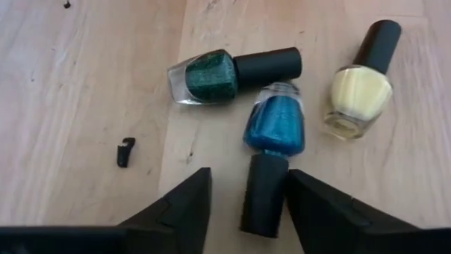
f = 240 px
To crop this photo so the small nail polish bottle at (208, 78) stays in but the black cap at (379, 44) is cut off, which side should I trim from, right or left?

right

Which direction, right or left from the camera's perspective, does the small nail polish bottle at (208, 78) travel if someone pushes it directly away from the black cap at (379, 44)?

left

